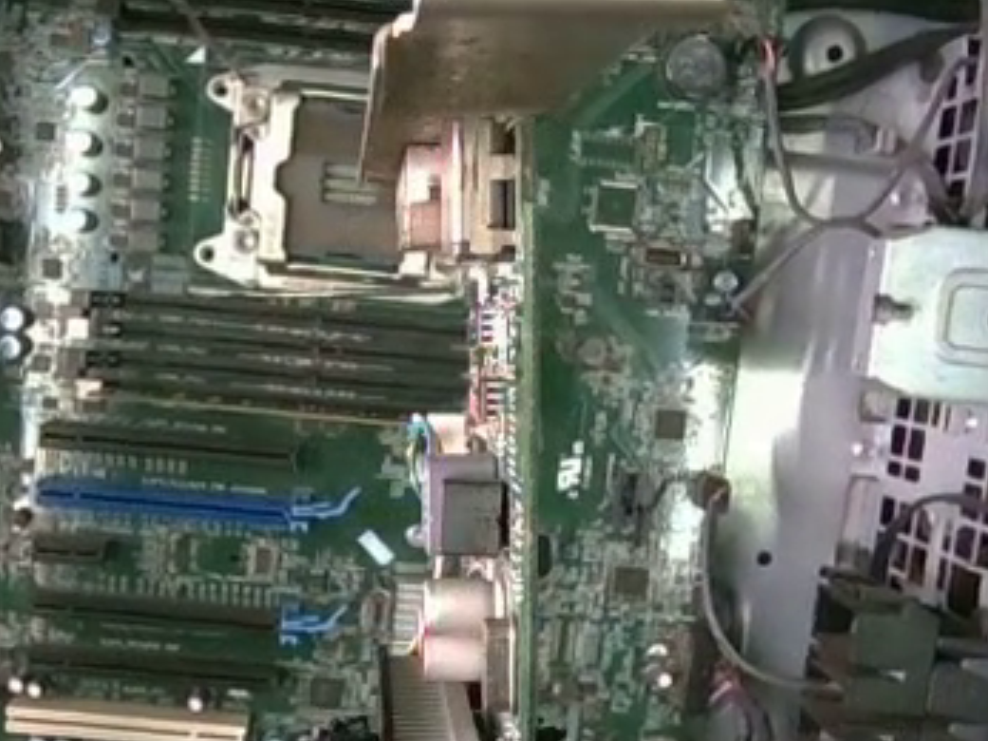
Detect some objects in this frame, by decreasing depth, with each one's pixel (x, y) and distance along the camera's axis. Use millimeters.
- blue plastic clip: [294, 625], 397 mm
- black cable: [807, 92], 397 mm
- black cable: [775, 146], 371 mm

